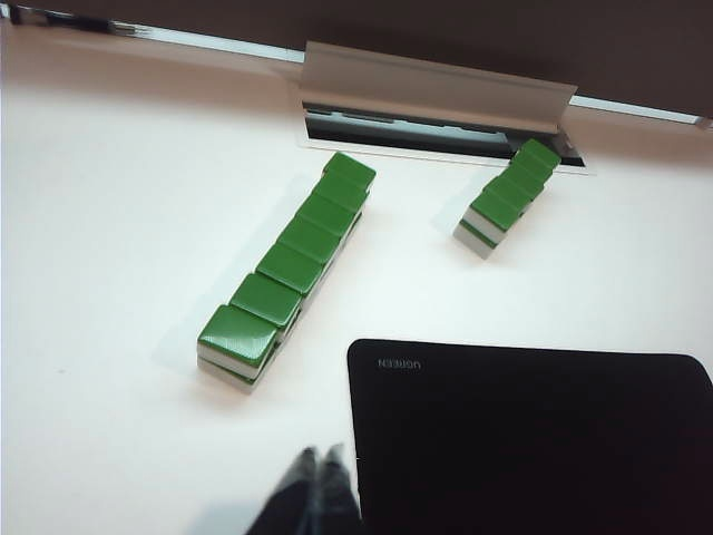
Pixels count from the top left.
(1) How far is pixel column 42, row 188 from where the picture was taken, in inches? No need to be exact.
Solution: Depth: 16 in.
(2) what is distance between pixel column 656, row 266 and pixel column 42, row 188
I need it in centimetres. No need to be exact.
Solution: It comes to 62 cm.
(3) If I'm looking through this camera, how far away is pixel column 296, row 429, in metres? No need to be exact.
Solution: Estimated at 0.35 m.
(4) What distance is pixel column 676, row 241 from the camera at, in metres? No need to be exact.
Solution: It's roughly 0.63 m from the lens.
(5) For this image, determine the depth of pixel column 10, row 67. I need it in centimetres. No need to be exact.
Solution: I'd estimate 49 cm.
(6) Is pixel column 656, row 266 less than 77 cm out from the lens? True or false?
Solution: true
